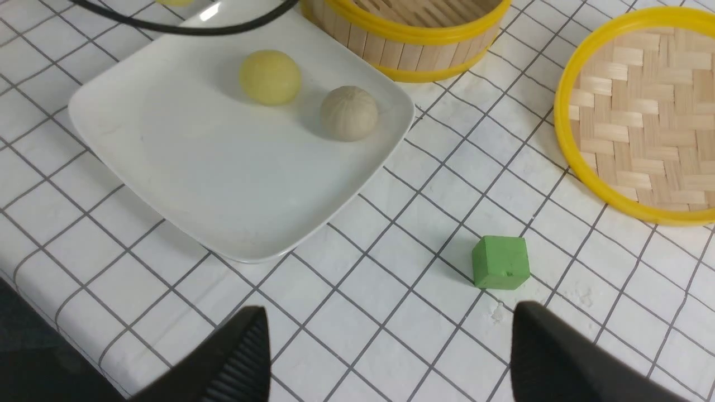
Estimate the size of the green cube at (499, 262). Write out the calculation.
Actual span ≈ 4.3 cm
Edges: (472, 262), (528, 262)
Span in the image = 528 - 472 = 56 px
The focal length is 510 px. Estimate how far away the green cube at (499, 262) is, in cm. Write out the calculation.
Depth = focal length * actual span / span in the image = 510 * 4.3 / 56 = 39.2 cm
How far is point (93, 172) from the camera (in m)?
0.42
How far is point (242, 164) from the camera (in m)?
0.44
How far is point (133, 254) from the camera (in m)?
0.39
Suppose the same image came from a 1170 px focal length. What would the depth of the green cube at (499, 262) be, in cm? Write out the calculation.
Depth = focal length * actual span / span in the image = 1170 * 4.3 / 56 = 89.8 cm
